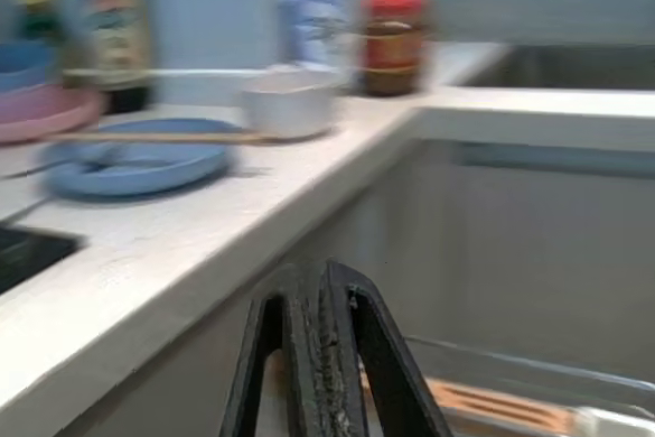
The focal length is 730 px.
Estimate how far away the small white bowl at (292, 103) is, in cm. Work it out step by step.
True size ≈ 9.7 cm
Edges: (242, 103), (335, 103)
Apparent size = 335 - 242 = 93 px
Distance from the camera = focal length · true size / apparent size = 730 · 9.7 / 93 = 76.1 cm
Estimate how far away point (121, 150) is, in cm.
73.6
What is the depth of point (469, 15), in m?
1.339
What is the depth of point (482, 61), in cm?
108.7
